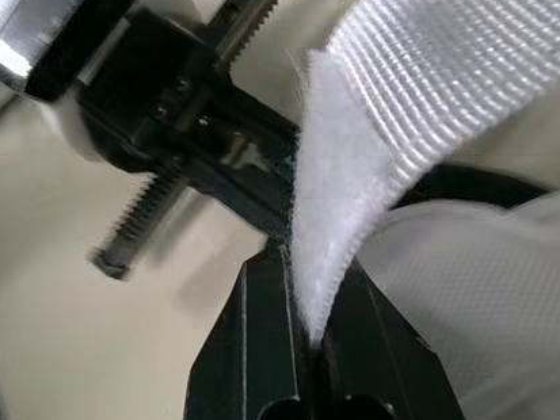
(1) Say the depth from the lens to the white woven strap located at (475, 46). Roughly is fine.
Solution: 6 cm
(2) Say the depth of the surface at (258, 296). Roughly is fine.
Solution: 7 cm
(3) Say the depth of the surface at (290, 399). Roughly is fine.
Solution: 6 cm
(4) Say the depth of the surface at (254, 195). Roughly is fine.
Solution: 15 cm
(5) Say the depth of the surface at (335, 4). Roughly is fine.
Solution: 23 cm
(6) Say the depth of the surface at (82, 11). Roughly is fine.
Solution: 11 cm
